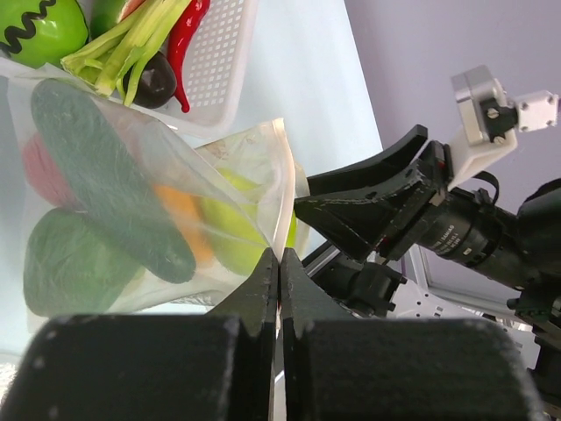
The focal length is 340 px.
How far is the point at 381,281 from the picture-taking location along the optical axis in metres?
0.555

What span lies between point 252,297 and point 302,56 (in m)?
0.584

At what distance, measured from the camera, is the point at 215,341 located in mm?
32

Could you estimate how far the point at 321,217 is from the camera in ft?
0.945

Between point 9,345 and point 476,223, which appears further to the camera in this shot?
point 9,345

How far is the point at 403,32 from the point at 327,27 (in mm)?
151

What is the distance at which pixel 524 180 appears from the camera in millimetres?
640

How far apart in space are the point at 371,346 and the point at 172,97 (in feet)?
1.505

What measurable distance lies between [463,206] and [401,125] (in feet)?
1.777

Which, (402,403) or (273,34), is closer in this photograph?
(402,403)

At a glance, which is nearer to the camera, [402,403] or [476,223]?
[402,403]

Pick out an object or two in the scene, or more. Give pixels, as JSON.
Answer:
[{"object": "darker green pepper", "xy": [66, 267]}, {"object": "dark green cucumber", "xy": [105, 175]}]

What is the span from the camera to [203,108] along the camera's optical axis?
16.77 inches

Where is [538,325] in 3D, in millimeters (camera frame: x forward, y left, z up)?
(274, -211, -98)

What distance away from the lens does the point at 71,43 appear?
1.055ft

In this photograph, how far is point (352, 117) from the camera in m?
0.691

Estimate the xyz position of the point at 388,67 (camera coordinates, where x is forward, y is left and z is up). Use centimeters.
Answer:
(70.6, -22.0, 29.1)

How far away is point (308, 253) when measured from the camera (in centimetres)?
63.8
